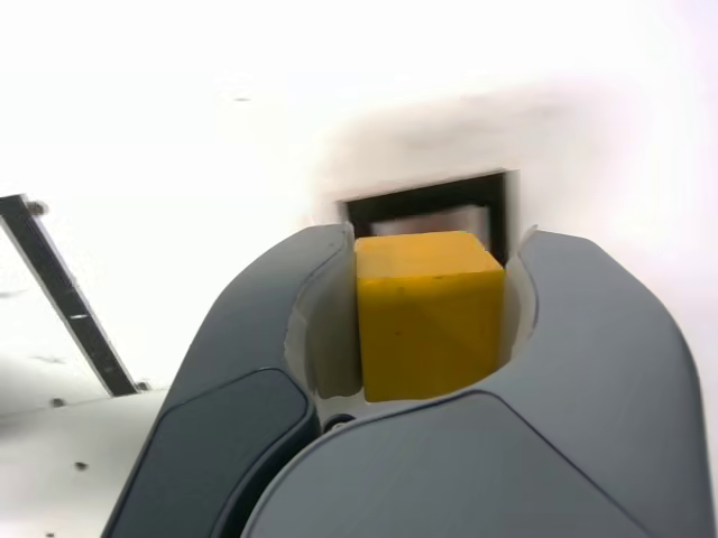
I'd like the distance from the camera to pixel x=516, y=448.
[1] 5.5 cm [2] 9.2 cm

1

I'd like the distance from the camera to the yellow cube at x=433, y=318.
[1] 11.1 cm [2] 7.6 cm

1

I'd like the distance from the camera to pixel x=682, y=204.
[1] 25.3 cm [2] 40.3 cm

1

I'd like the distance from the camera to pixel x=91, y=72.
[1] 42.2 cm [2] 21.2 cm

2

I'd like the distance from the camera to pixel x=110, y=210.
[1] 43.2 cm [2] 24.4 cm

2

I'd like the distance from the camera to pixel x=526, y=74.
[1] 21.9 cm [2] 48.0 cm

1

